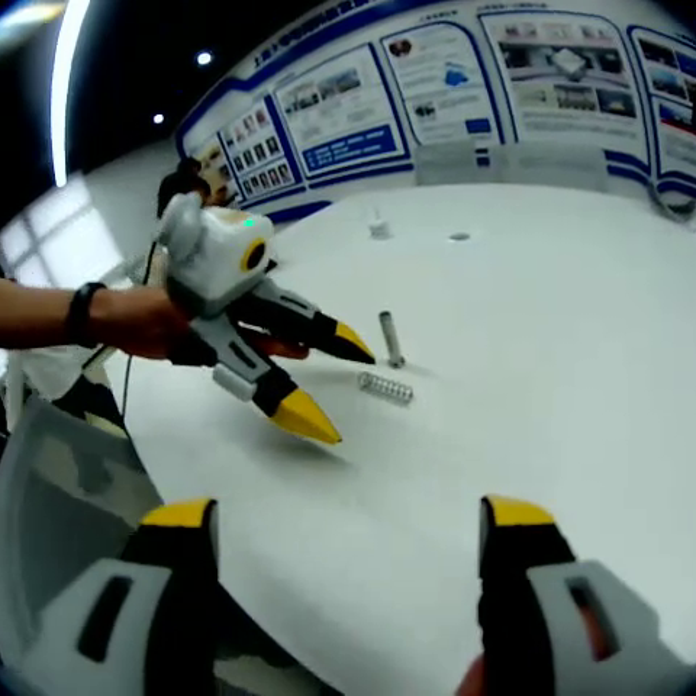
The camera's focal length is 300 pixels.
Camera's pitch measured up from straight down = 55°
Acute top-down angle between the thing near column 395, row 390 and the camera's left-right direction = 36°
